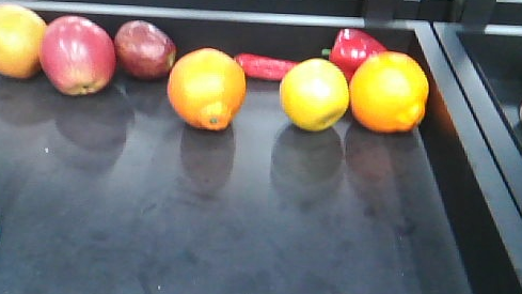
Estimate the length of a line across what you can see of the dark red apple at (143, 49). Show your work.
Real size ~ 7.3 cm
Opposite edges: (128, 73), (158, 28)
Apparent size = sqrt((158 - 128)**2 + (73 - 28)**2) = 54 px
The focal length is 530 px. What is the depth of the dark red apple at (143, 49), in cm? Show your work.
Distance = focal length * real size / apparent size = 530 * 7.3 / 54 = 71.6 cm
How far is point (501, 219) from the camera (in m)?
0.46
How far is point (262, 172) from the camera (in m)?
0.60
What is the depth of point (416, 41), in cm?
72.5
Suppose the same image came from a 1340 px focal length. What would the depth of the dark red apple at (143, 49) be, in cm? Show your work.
Distance = focal length * real size / apparent size = 1340 * 7.3 / 54 = 181.1 cm
